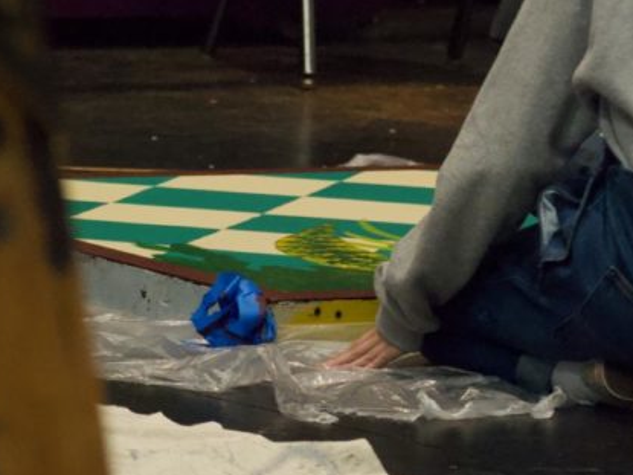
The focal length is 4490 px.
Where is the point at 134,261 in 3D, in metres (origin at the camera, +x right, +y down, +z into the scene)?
(-0.20, 0.03, 4.88)

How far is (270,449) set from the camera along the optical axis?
3728 mm

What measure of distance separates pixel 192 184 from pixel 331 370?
197 cm

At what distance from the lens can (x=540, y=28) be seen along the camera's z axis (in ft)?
13.1

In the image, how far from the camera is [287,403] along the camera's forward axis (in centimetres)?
410

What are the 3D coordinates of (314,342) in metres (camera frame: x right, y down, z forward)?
(0.00, 0.11, 4.53)

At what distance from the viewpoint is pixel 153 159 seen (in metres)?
6.92

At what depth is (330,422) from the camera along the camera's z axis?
4.02 meters

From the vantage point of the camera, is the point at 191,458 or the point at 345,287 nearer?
the point at 191,458

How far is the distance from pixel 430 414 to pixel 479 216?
18cm

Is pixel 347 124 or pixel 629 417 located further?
pixel 347 124

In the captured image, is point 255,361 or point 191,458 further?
point 255,361

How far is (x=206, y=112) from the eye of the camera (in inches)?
316

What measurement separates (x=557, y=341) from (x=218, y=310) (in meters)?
0.48

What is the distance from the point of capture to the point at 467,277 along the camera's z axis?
419cm

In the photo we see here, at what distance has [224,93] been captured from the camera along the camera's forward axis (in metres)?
8.52

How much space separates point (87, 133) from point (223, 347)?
2994 mm

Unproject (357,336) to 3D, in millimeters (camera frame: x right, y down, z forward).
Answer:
(43, 103, 4651)

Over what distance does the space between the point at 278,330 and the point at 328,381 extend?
38 centimetres

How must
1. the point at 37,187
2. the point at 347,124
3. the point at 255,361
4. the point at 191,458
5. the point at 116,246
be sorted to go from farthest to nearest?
the point at 347,124 → the point at 116,246 → the point at 255,361 → the point at 191,458 → the point at 37,187

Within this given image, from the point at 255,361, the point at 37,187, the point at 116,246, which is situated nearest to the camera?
the point at 37,187

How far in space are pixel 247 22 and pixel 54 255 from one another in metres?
9.19

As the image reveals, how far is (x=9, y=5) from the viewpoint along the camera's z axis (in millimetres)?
1358
